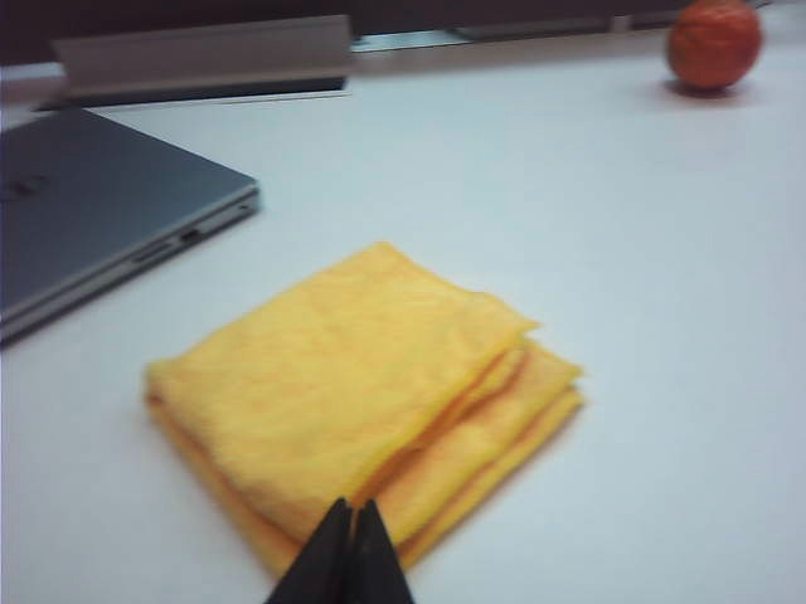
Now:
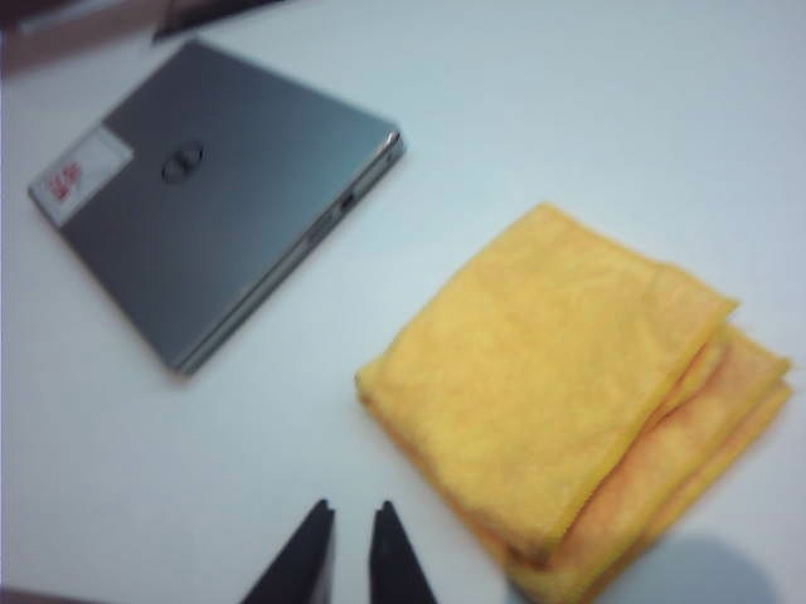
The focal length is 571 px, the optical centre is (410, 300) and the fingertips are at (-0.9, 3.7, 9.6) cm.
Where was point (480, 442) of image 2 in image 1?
[272, 424]
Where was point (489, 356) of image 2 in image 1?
[301, 356]
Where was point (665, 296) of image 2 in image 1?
[476, 313]
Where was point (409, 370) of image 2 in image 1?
[212, 361]
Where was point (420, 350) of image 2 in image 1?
[229, 347]
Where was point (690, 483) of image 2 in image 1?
[487, 473]
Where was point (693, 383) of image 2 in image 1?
[494, 379]
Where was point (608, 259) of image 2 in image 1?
[432, 288]
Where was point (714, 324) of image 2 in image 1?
[516, 334]
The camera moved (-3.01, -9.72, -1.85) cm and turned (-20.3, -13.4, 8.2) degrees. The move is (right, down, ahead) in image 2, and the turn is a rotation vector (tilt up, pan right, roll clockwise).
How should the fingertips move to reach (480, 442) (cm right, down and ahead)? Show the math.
Same point in image 1: (272, 424)
Lens distortion: small
With the camera's turn undone = (272, 424) rotated by (20.3, 13.4, -8.2) degrees = (414, 227)
Shift in y = 227 − 442 = -215 px
Pixels from centre = 227 − 300 = -73 px
Depth = (focal length × move down − pixels from centre × move ahead) / shift = (571 × (-9.72) − (-73) × (-1.85)) / (-215) = (-5550.12 − 135.05) / (-215) = -5685.17 / (-215) = 26.4 cm
Right of the camera = (x − centre x) × depth / focal length = (480 − 410) × 26.4 / 571 = 3.2 cm
Down from the camera = (y − centre y) × depth / focal length = (442 − 300) × 26.4 / 571 = 6.6 cm
From the fingertips = (right, down, depth) − fingertips = (3.2, 6.6, 26.4) − (-0.9, 3.7, 9.6) = (4.1, 2.9, 16.8) cm
Is that point where the fingertips would close? no
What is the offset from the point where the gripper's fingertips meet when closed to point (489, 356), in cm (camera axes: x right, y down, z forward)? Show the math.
Same point in image 1: (301, 356)
Lens distortion: small
With the camera's turn undone = (301, 356) rotated by (20.3, 13.4, -8.2) degrees = (430, 156)
Shift in y = 156 − 356 = -200 px
Pixels from centre = 156 − 300 = -144 px
Depth = (focal length × move down − pixels from centre × move ahead) / shift = (571 × (-9.72) − (-144) × (-1.85)) / (-200) = (-5550.12 − 266.4) / (-200) = -5816.52 / (-200) = 29.1 cm
Right of the camera = (x − centre x) × depth / focal length = (489 − 410) × 29.1 / 571 = 4.0 cm
Down from the camera = (y − centre y) × depth / focal length = (356 − 300) × 29.1 / 571 = 2.9 cm
From the fingertips = (right, down, depth) − fingertips = (4.0, 2.9, 29.1) − (-0.9, 3.7, 9.6) = (4.9, -0.8, 19.5) cm
Is that point where the fingertips would close? no
